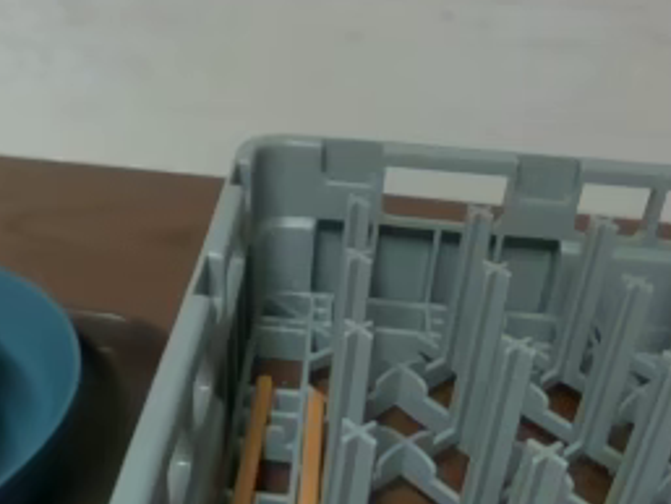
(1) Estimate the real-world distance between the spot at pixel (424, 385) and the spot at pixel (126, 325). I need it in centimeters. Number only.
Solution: 15.1
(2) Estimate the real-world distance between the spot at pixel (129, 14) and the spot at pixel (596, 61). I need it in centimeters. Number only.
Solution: 30.9
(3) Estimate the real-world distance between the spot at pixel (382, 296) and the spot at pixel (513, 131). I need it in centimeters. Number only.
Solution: 20.5
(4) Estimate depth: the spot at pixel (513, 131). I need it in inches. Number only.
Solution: 23.4
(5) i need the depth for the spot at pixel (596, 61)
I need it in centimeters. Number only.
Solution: 57.2
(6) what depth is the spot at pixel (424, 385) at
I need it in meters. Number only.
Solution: 0.388
